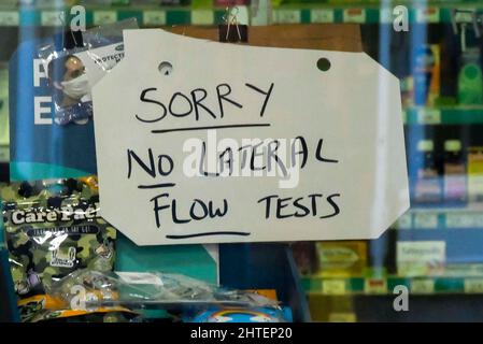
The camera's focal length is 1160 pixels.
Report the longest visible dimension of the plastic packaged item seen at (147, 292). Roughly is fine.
about 207 mm
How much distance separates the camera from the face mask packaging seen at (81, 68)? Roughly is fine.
about 1068 mm
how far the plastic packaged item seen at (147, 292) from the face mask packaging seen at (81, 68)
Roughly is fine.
about 215 mm
